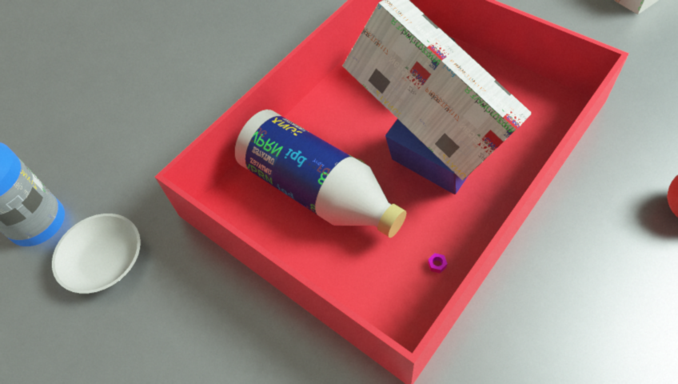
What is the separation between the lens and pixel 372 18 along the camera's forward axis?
1.664 feet

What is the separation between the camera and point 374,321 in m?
0.520

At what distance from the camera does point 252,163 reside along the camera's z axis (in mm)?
573

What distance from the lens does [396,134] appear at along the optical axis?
0.566 meters

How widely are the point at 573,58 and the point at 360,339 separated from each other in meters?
0.395

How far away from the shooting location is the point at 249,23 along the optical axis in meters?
0.763

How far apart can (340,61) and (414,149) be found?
20.8 centimetres

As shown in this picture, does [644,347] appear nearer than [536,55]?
Yes

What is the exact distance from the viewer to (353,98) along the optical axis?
672 mm

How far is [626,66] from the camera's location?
67.1 centimetres

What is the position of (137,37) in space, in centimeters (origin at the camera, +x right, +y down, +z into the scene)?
(-27.7, -21.3, 76.5)

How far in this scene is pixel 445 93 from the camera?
1.640ft

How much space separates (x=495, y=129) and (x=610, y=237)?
177 mm

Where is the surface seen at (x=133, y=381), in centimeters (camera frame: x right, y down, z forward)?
(-18.8, 17.3, 50.9)

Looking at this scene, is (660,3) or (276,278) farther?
(660,3)

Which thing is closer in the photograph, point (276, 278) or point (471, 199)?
point (276, 278)

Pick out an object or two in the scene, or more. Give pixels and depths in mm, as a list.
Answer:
- nut (434, 267): 535 mm
- box (433, 86): 504 mm
- bottle (315, 174): 536 mm
- bowl (96, 253): 580 mm

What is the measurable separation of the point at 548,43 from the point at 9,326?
25.20 inches
